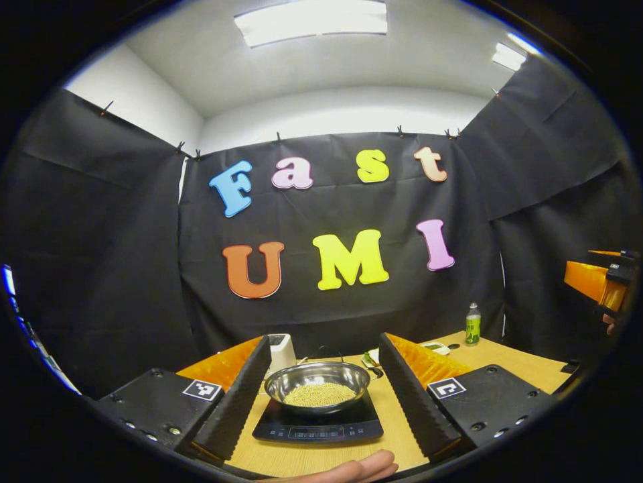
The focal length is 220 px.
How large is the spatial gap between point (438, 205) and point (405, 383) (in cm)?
117.7

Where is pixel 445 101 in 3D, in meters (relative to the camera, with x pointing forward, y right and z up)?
(1.581, 1.349, 1.778)

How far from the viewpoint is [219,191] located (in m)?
1.103

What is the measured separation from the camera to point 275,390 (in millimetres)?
400

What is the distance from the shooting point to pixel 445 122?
146.6cm

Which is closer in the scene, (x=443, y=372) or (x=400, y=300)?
(x=443, y=372)

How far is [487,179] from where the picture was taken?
0.943 m

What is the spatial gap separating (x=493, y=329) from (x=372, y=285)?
76.1 cm

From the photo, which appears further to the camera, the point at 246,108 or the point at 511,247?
the point at 246,108

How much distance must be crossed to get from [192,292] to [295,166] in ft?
3.173

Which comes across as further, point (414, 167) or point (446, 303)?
point (414, 167)

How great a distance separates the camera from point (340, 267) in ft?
3.297

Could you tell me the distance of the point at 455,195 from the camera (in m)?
1.036

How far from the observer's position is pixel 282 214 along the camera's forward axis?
1.078 metres

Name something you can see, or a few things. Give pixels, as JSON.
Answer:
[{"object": "induction cooktop", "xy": [317, 424]}]

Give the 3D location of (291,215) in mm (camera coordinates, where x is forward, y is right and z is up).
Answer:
(1077, -156, 153)

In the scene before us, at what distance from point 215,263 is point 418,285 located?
1.010 meters

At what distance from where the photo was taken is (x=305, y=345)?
0.893 m
